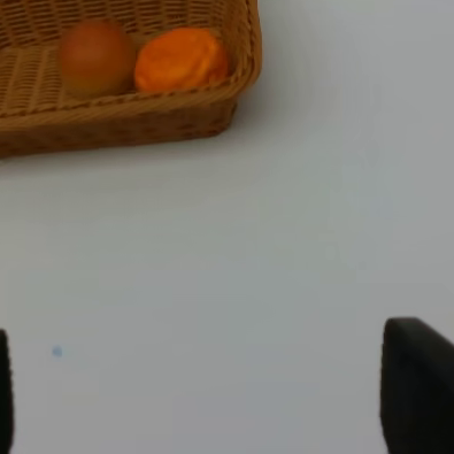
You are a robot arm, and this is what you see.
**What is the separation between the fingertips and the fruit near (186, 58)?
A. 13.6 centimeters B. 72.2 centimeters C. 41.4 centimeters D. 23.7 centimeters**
C. 41.4 centimeters

